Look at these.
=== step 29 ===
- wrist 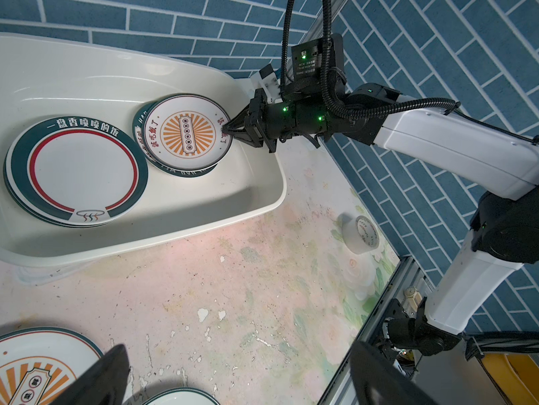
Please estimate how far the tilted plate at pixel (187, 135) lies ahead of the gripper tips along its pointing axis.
43.6 cm.
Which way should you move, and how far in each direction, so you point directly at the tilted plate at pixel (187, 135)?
10.0 cm to the left, then 2.5 cm up.
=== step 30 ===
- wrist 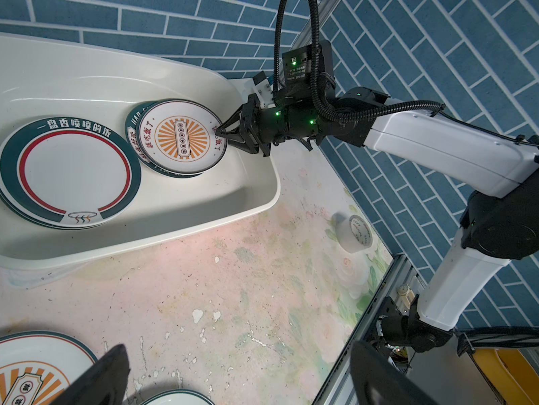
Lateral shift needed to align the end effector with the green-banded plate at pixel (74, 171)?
25.1 cm to the left.
